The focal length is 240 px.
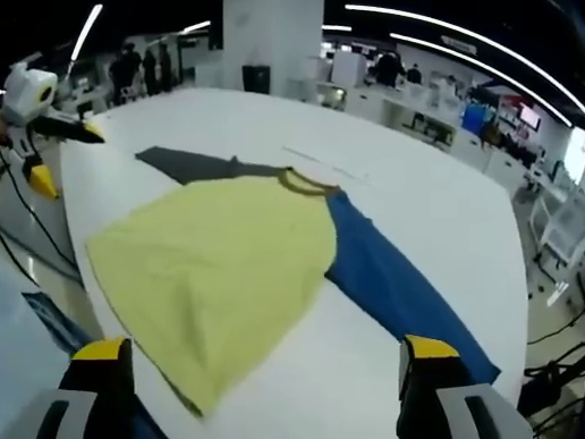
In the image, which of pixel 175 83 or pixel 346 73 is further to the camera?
pixel 175 83

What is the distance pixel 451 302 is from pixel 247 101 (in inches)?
49.79

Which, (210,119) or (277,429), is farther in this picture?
(210,119)

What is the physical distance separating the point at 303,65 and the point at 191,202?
107.37 inches

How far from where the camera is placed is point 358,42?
418.1 cm

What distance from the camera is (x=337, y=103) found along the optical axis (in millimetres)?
3115

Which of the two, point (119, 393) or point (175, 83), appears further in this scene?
point (175, 83)

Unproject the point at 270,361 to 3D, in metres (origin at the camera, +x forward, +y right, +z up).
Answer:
(0.217, -0.020, -0.146)

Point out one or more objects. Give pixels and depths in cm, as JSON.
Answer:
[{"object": "collar", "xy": [322, 191], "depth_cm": 47.8}, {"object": "blue sleeve", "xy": [400, 300], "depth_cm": 29.1}]

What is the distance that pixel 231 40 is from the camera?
2.685 m

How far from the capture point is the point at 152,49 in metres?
3.432

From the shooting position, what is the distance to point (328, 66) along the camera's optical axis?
7.735 feet

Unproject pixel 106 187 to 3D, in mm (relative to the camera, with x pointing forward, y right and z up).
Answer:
(454, -449, 88)

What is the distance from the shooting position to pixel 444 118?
1.819 meters

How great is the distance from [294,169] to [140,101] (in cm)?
168.5

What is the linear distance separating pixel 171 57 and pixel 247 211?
213.53 inches

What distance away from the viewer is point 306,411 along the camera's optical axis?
0.582 feet

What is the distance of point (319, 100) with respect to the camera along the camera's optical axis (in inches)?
122.44
